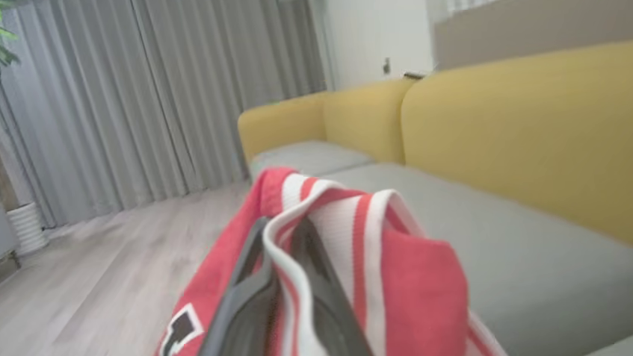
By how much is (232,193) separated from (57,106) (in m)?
1.833

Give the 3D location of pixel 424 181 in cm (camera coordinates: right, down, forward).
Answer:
(35.9, 1.4, 126.0)

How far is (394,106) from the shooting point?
1691 millimetres

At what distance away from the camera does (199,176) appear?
355.9 cm

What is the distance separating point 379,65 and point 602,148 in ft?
5.883

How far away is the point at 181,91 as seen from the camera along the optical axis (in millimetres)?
3404

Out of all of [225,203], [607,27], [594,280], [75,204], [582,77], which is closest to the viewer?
[594,280]

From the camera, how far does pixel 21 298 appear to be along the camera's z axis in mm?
1798

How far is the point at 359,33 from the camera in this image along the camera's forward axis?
8.571ft

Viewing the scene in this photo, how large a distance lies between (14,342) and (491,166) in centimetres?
196.5

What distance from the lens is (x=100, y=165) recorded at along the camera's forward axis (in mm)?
3312

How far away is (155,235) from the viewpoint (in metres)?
2.426

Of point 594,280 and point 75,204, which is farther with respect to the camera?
point 75,204

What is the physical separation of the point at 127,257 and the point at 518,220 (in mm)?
2091

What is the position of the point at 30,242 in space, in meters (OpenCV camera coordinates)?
(-2.208, 0.498, 2.558)

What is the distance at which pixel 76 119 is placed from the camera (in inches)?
126.23

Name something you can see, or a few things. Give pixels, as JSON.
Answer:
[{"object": "garment", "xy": [421, 286]}]

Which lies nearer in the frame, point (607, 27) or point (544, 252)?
point (544, 252)
